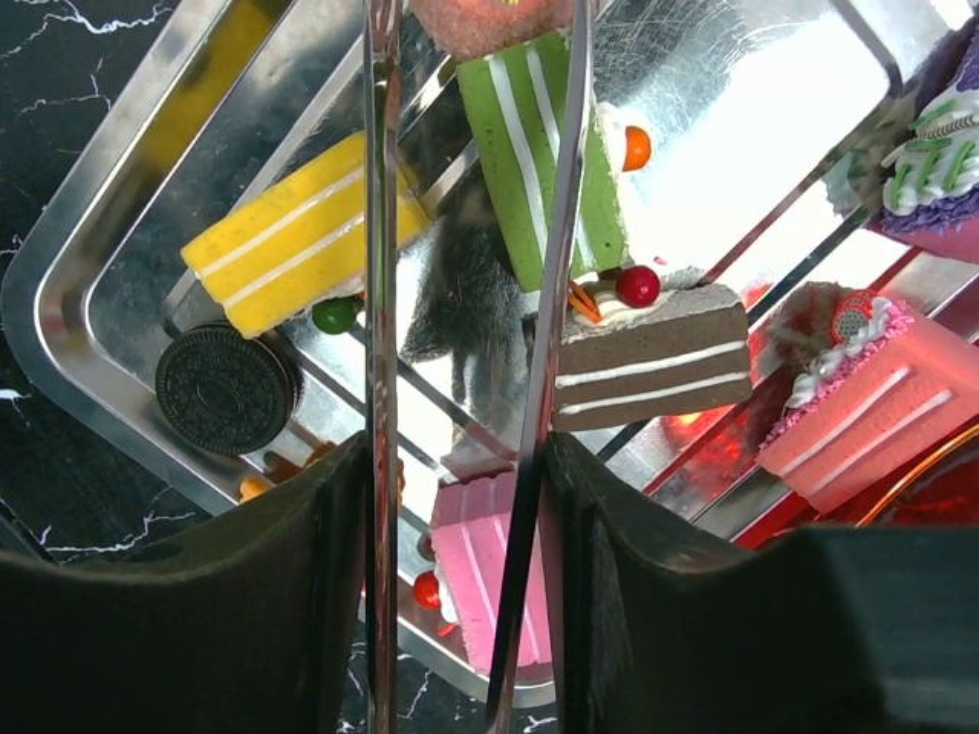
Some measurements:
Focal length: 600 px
> Reading the camera's view from left to right, is the gripper reached after the dark round cookie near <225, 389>?
Yes.
> If you swept your eyes up from the bottom edge of the picture, which of the yellow block near <269, 260> or the dark round cookie would you come to first?
The dark round cookie.
> Does a leftward nudge carry the dark round cookie away from the centre or toward the centre of the image?
Away from the centre.
> If you slide a sheet of paper down over the printed photo from its top edge, which of the yellow block near <269, 260> or the dark round cookie gets hidden first?
The yellow block.
